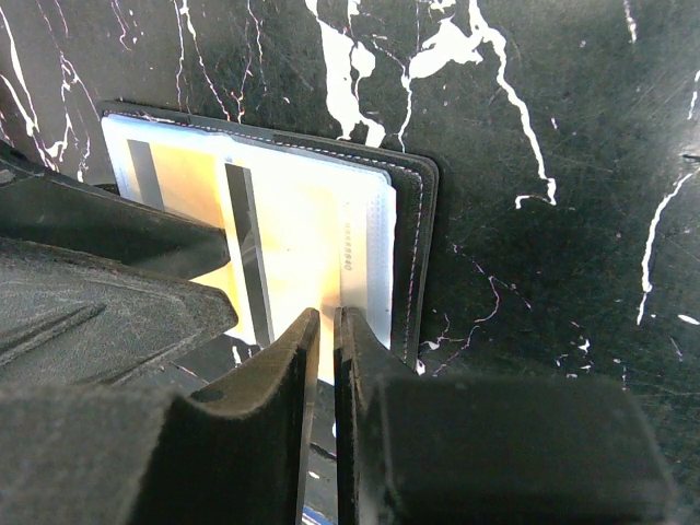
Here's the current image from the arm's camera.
Camera-to-point at [538, 154] range?
Answer:
Looks like 4.2 in.
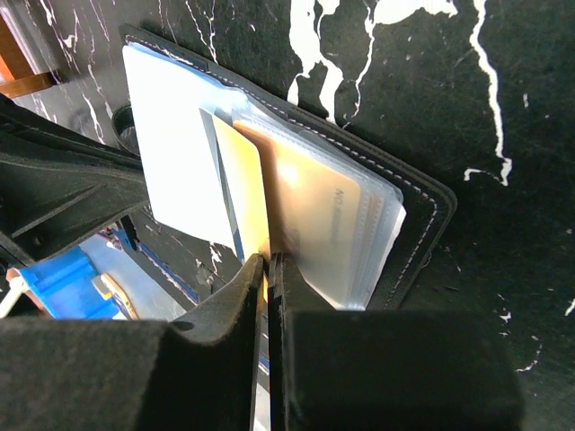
Camera-to-point at [183, 146] range?
Answer:
Looks like 6.4 in.
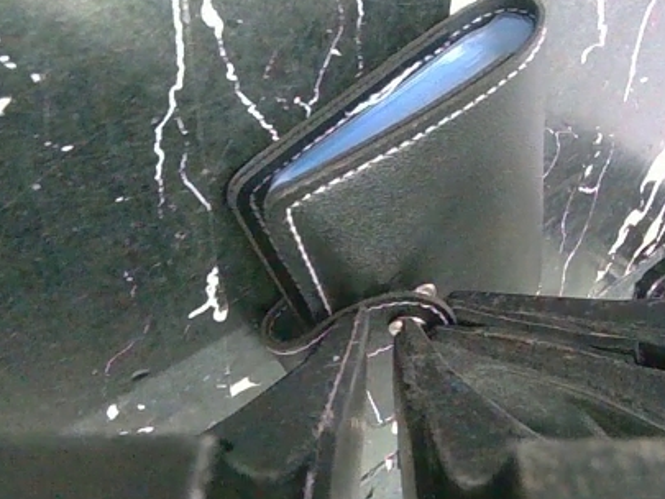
Camera-to-point at [163, 352] range?
Answer:
Looks like 5.5 in.
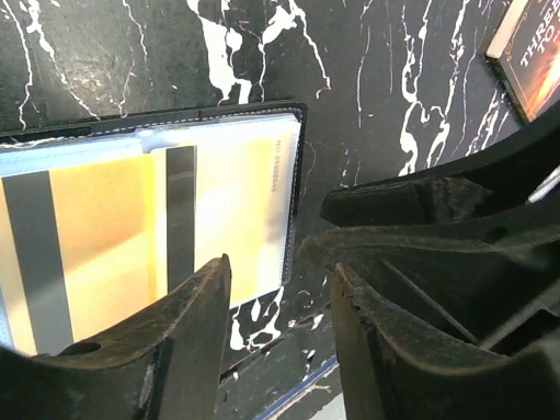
Camera-to-point at [355, 158] range?
Answer:
Looks like 10.1 in.
